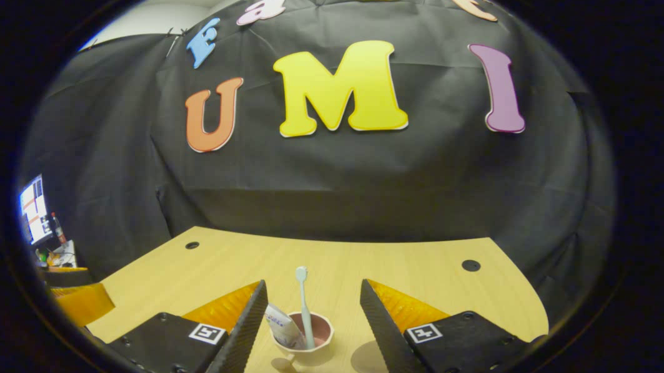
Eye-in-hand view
The 3D distance between the surface at x=437, y=266 and the wooden table at x=415, y=266 comes to 59 mm.
The 3D distance between the surface at x=367, y=74 and the surface at x=267, y=146 comes to 360 mm.
The 3D distance between the surface at x=344, y=308 and the surface at x=437, y=207 comes to 384 mm.
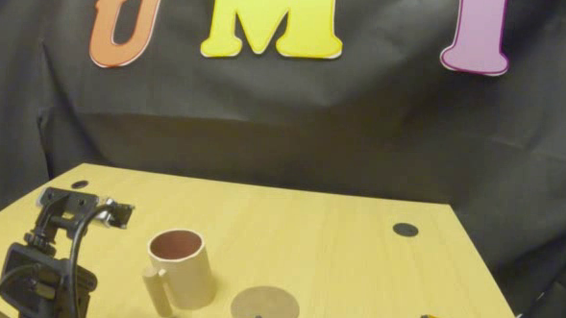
The 3D distance between the black cloth wall at x=346, y=118 and the cup at x=179, y=267 comes to 506 mm.
The 3D distance between the surface at x=329, y=262 and the surface at x=191, y=158 comes to 487 mm.
The 3D distance between the surface at x=161, y=212 and the surface at x=205, y=300 comes to 284 mm.
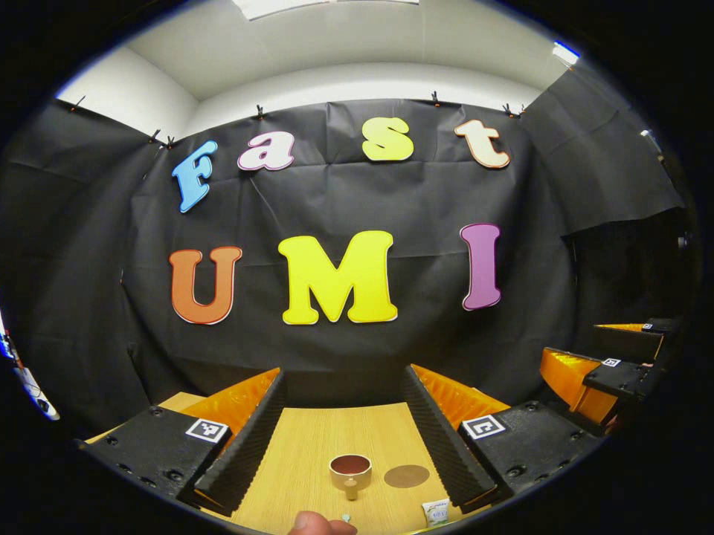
The 3D distance between the surface at x=349, y=320 and the surface at x=459, y=365 comes to 391 mm.
The 3D distance between the surface at x=318, y=196 and the surface at x=159, y=345 comes to 751 mm.
The 3D distance between the surface at x=441, y=360 and the surface at x=256, y=261 comes to 642 mm.
